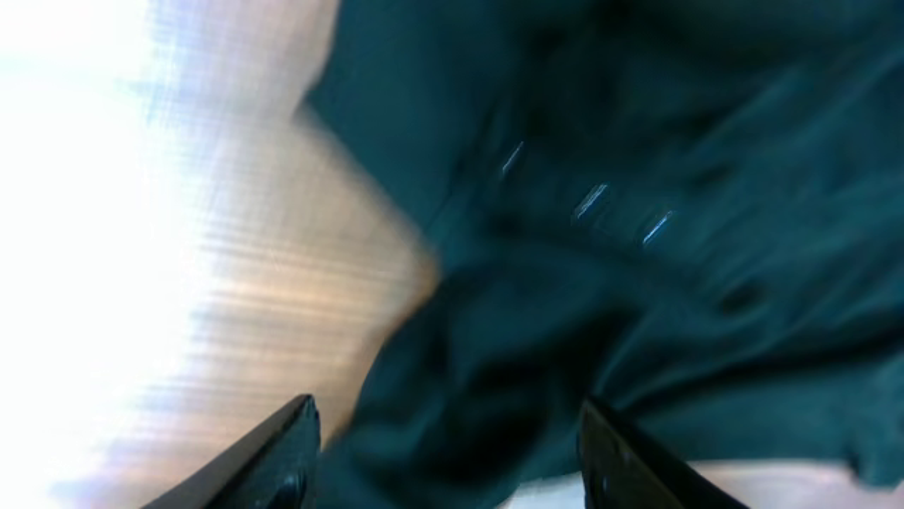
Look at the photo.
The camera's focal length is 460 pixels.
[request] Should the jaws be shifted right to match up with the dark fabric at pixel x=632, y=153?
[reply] Yep.
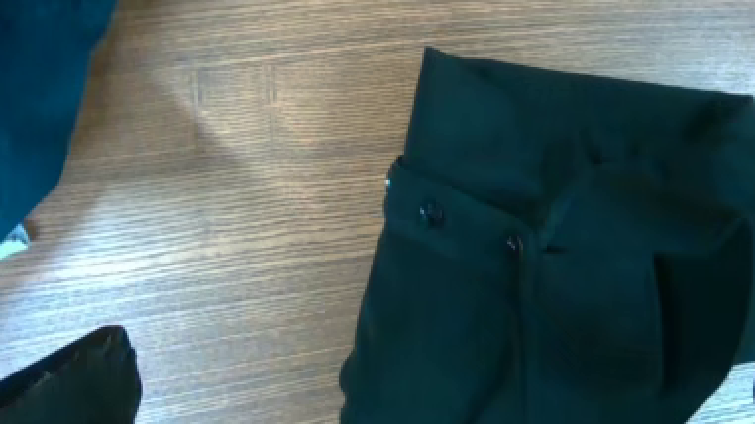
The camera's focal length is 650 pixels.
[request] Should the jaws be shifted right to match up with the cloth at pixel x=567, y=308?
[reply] Yep.
